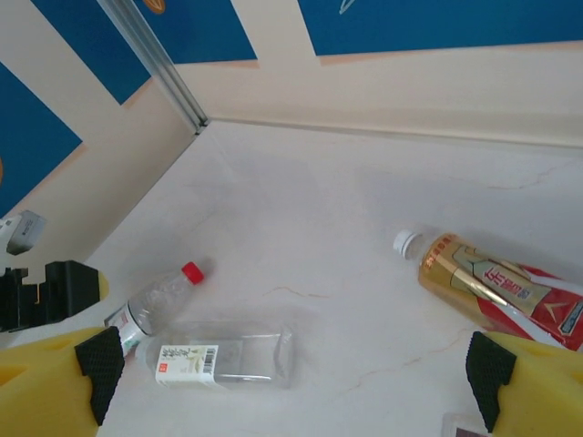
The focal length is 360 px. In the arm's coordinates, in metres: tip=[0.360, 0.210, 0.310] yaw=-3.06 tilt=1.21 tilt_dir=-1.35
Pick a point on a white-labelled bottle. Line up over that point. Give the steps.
White-labelled bottle: pixel (158, 302)
Spot straight below the gripper: below the image
Offset right in the image: about -0.300 m
Offset up in the image: about 0.201 m
Image right, in the arm's axes = (cos(yaw), sin(yaw)) = (cos(-3.06), sin(-3.06)) = (-0.997, -0.082)
Image up, in the arm's axes = (-sin(yaw), cos(yaw)) = (0.082, -0.997)
Move = offset right * image right + offset up * image up = -0.300 * (-0.997, -0.082) + 0.201 * (0.082, -0.997) = (0.316, -0.176) m
Target = tip + move = (0.360, 0.210) + (0.316, -0.176) = (0.676, 0.034) m
Distance to move = sqrt(0.316^2 + (-0.176)^2) = 0.362 m
Lined up to begin with (within 0.02 m)? 0.362 >= 0.02, so no
